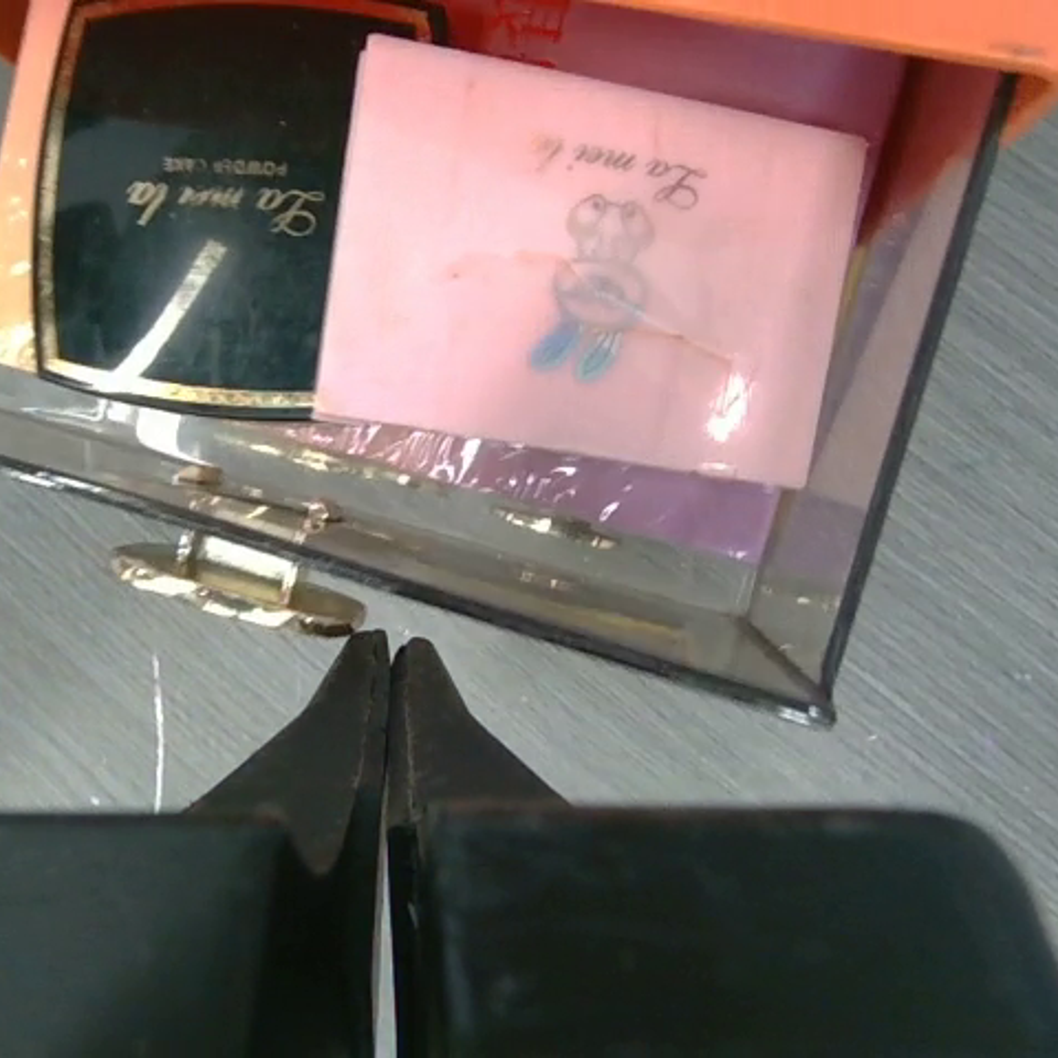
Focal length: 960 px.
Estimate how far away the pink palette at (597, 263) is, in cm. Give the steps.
Actual size ≈ 6.9 cm
Edges: (338, 226), (838, 299)
Size in the image = √((838 - 338)² + (299 - 226)²) = 505 px
Depth = focal length × actual size / size in the image = 960 × 6.9 / 505 = 13.1 cm
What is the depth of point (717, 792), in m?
0.31
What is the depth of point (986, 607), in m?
0.29
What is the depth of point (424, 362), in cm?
13.0
